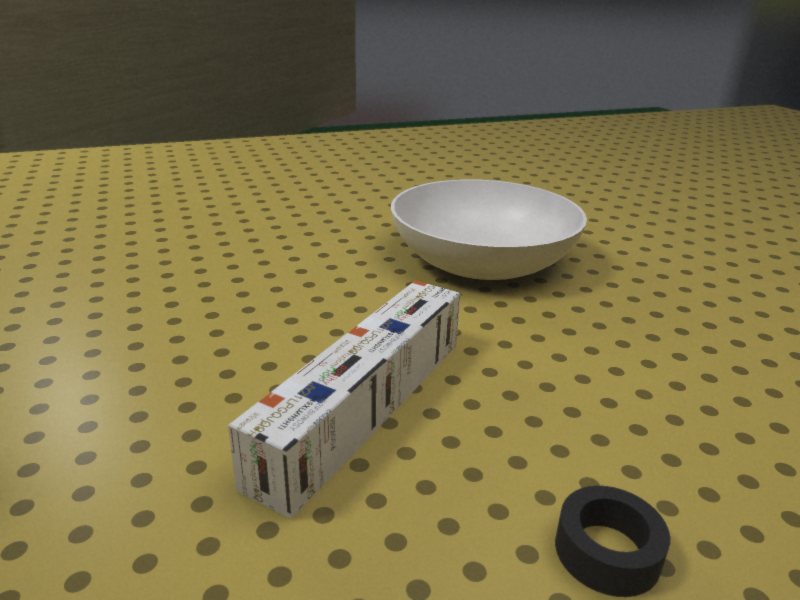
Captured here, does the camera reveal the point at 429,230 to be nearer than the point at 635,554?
No

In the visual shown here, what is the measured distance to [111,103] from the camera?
3.272m

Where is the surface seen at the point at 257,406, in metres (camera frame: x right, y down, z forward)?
(-0.074, 0.055, 0.326)

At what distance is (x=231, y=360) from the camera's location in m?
0.444

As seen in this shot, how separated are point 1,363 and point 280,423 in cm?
24.5

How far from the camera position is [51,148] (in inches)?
119.26

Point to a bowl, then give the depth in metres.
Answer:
(487, 224), 0.652 metres

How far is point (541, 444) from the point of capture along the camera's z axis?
1.227ft

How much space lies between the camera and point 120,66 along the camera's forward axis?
3.270 meters

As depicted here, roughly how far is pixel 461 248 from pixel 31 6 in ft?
10.163

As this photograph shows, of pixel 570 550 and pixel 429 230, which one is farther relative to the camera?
pixel 429 230

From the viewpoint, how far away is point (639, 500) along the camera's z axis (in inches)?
12.24

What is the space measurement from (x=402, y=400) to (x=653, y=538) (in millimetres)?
168

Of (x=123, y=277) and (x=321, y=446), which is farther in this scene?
(x=123, y=277)

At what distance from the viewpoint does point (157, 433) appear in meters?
0.374

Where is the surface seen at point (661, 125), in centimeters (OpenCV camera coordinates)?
(48.1, -32.1, 116.0)

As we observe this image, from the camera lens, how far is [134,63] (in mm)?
3343

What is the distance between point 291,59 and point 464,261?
4.442 m
